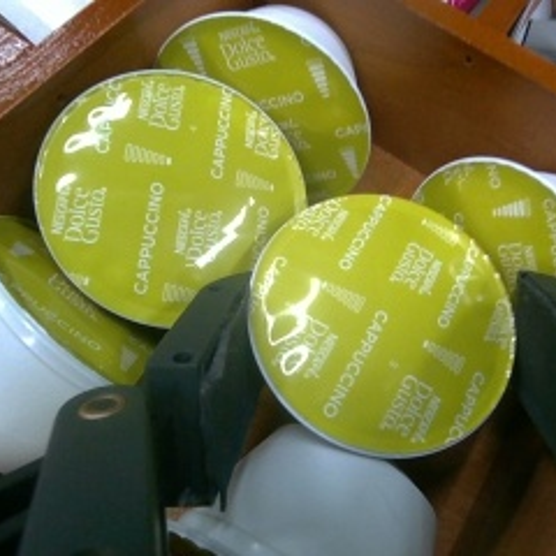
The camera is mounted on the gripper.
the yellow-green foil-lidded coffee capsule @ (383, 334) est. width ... 1.7 inches
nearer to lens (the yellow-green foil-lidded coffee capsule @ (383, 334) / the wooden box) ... The yellow-green foil-lidded coffee capsule
